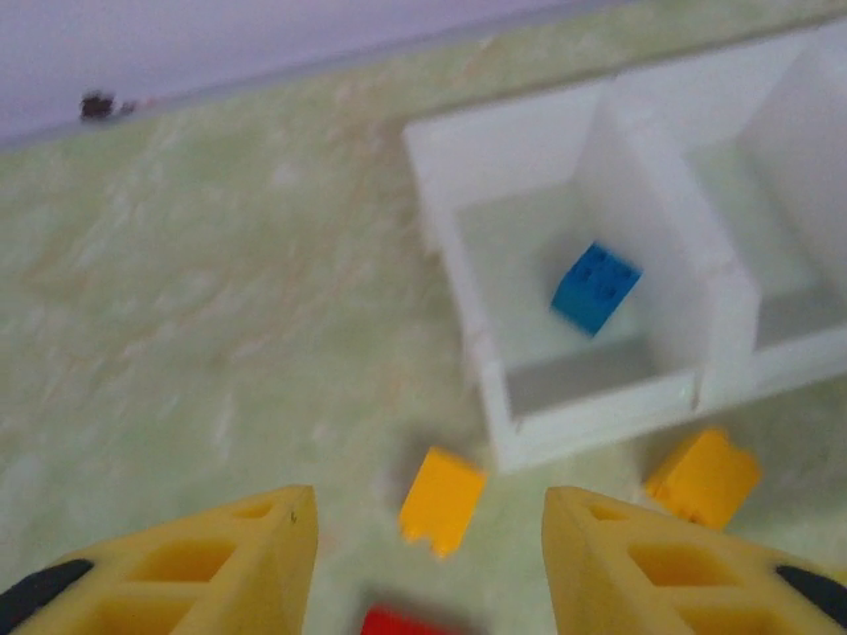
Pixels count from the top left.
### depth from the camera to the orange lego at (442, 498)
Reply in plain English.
9.8 inches.

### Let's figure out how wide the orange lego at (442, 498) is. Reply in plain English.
Just about 1.3 inches.

